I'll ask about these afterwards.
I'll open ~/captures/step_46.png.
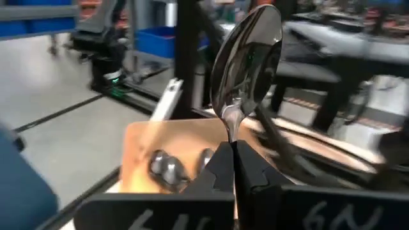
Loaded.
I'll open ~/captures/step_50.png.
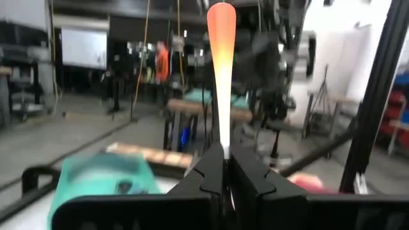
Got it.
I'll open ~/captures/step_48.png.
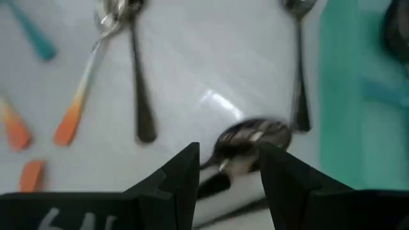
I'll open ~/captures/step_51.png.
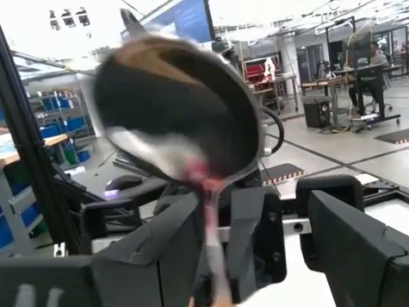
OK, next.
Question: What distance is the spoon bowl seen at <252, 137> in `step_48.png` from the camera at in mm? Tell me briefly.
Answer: Close to 163 mm.

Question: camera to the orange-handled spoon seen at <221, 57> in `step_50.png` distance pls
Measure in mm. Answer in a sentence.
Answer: It's 114 mm away.

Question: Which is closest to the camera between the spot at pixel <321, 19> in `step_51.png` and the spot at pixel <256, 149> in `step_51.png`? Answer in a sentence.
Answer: The nearer one is the spot at pixel <256, 149> in `step_51.png`.

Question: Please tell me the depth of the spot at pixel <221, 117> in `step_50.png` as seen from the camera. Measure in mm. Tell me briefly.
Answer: Looks like 108 mm.

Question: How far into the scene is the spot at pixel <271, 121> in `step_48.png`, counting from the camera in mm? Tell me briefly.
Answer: Around 163 mm.

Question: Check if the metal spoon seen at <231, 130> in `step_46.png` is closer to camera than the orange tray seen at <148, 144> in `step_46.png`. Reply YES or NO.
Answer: YES.

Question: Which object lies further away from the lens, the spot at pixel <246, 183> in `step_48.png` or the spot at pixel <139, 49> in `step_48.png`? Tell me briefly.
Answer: Probably the spot at pixel <139, 49> in `step_48.png`.

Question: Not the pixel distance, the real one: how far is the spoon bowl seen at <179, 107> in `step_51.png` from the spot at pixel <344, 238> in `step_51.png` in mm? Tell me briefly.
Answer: About 61 mm apart.

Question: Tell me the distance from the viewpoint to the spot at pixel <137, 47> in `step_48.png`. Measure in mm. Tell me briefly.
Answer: 211 mm or so.

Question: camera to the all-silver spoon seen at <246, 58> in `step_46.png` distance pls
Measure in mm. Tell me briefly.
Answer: Approximately 103 mm.

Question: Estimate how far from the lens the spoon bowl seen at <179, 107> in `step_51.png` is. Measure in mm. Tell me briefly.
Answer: 81 mm or so.

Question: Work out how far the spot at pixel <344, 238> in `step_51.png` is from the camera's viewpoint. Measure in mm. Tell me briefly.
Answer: Estimated at 78 mm.

